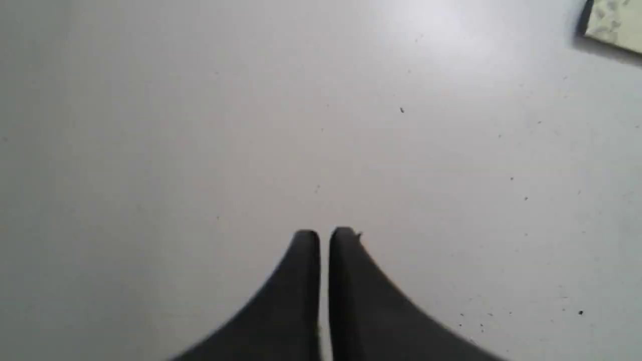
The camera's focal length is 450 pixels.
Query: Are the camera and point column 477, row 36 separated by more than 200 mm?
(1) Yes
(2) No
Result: (1) Yes
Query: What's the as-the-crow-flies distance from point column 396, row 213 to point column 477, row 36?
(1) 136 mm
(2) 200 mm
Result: (1) 136 mm
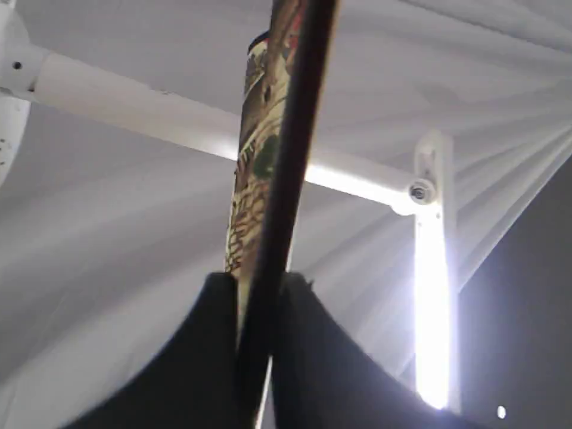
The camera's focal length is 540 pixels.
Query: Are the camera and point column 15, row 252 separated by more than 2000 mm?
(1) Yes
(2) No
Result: (2) No
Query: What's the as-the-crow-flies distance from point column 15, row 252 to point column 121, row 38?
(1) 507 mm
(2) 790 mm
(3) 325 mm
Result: (1) 507 mm
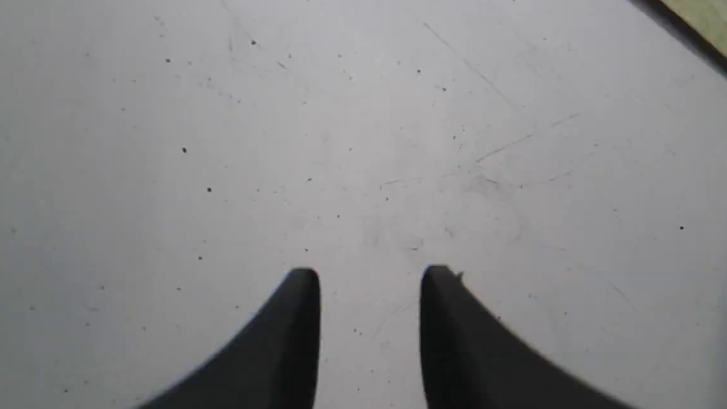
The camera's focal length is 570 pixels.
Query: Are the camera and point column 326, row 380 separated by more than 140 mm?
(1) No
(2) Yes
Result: (2) Yes
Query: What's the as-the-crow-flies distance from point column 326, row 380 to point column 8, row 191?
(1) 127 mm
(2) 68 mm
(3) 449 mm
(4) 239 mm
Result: (1) 127 mm
